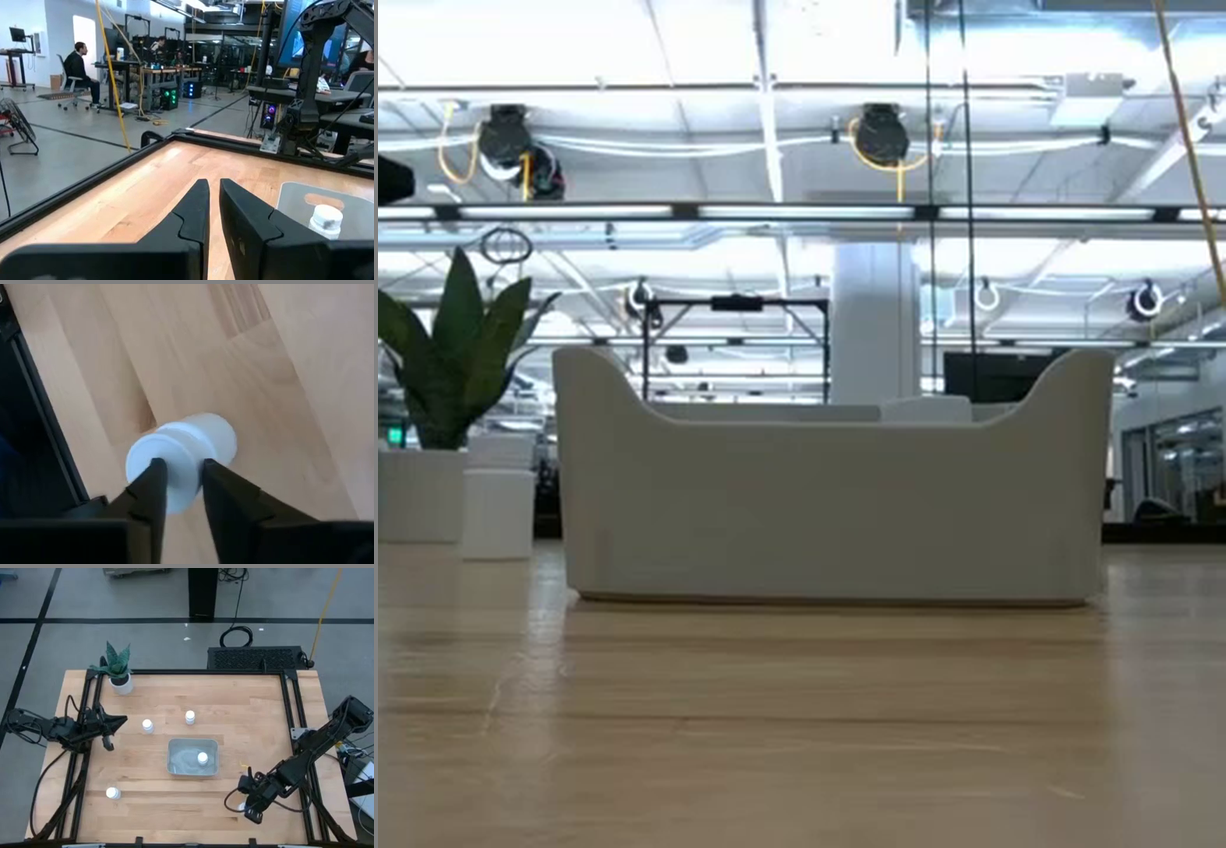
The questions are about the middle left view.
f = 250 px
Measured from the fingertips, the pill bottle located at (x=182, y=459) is 0.5 in away.
